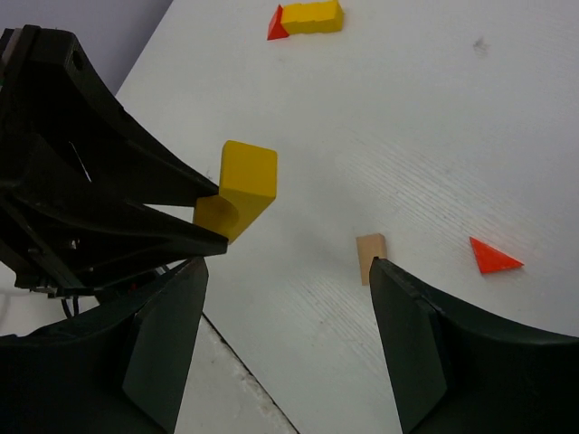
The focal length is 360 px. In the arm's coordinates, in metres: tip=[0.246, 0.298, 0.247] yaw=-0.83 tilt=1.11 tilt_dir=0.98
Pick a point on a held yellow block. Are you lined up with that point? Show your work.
Held yellow block: pixel (244, 190)
Spot straight below the gripper: (395, 278)
Error right in the image ≈ -0.015 m
Error up in the image ≈ 0.031 m
Image right, in the arm's axes = (cos(yaw), sin(yaw)) = (cos(-0.83), sin(-0.83)) = (0.675, -0.738)
Image up, in the arm's axes = (-sin(yaw), cos(yaw)) = (0.738, 0.675)
Move = error right * image right + error up * image up = -0.015 * (0.675, -0.738) + 0.031 * (0.738, 0.675) = (0.013, 0.032) m
Goal = tip + move = (0.246, 0.298) + (0.013, 0.032) = (0.259, 0.330) m
Distance to move = sqrt(0.013^2 + 0.032^2) = 0.035 m
Lined up (within 0.02 m)? 0.035 >= 0.02, so no
